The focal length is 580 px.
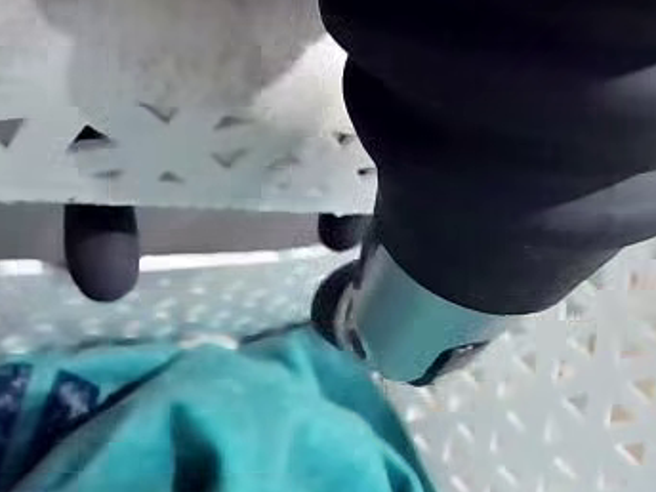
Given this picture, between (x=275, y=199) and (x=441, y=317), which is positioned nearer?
(x=441, y=317)

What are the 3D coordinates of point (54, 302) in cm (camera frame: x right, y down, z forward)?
(-6.5, 1.4, 13.1)

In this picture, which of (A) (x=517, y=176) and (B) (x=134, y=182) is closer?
(A) (x=517, y=176)

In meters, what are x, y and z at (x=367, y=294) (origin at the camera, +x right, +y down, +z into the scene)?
(0.006, 0.007, 0.088)

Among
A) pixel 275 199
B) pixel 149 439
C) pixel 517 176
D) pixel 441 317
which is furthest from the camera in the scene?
pixel 149 439

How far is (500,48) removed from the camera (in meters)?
0.048

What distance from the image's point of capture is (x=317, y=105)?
88 millimetres

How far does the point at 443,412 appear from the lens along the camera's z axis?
0.195 meters

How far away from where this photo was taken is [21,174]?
0.080 m

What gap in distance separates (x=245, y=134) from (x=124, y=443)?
0.088 metres

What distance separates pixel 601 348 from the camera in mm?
168

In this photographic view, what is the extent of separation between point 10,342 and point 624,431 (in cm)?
15.8

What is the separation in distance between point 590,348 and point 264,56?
13.5 cm

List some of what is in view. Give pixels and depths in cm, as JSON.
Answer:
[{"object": "white perforated laundry basket", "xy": [574, 391], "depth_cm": 17.1}]

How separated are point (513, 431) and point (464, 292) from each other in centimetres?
12.3

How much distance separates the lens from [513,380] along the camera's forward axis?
18.2 centimetres

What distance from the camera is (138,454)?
0.449ft

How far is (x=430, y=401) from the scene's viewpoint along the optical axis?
19.7 cm
